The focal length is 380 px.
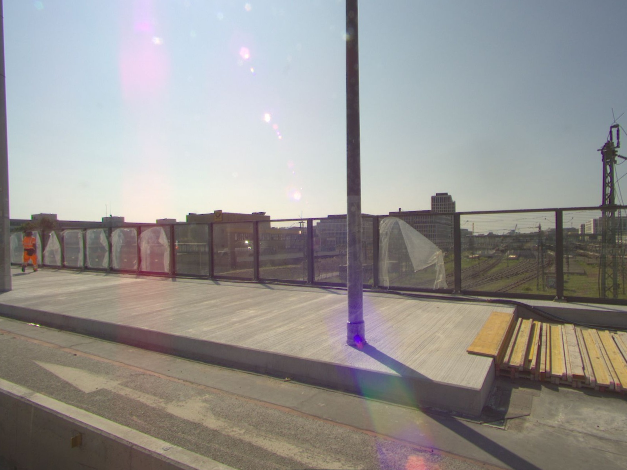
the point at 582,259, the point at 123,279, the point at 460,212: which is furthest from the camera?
the point at 123,279

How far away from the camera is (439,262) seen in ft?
29.1

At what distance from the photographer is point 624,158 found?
1674cm

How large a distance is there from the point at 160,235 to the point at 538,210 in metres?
12.2

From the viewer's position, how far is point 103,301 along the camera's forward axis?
884cm

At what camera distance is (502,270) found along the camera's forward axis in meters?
8.21

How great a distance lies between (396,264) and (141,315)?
229 inches

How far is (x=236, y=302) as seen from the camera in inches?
326

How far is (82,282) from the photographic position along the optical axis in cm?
1241

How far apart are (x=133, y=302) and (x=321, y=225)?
197 inches

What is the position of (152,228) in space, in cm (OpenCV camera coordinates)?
(-609, -21, 1472)

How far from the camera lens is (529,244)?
797 cm

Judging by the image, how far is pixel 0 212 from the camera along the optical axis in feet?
36.3

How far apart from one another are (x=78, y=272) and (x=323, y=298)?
12.3m

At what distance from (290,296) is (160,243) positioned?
25.0 ft

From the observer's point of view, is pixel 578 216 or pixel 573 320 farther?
pixel 578 216

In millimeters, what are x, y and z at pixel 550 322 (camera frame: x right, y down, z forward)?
(4420, 1572, 7039)

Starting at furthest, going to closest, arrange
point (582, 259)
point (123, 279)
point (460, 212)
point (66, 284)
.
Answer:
point (123, 279) → point (66, 284) → point (460, 212) → point (582, 259)

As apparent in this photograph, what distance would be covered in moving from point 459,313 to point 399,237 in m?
2.99

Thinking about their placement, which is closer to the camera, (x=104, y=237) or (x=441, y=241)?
(x=441, y=241)

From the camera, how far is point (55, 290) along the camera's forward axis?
35.6 ft

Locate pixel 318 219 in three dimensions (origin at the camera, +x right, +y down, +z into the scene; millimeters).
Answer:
(158, -408, 10734)

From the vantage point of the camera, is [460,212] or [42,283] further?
[42,283]
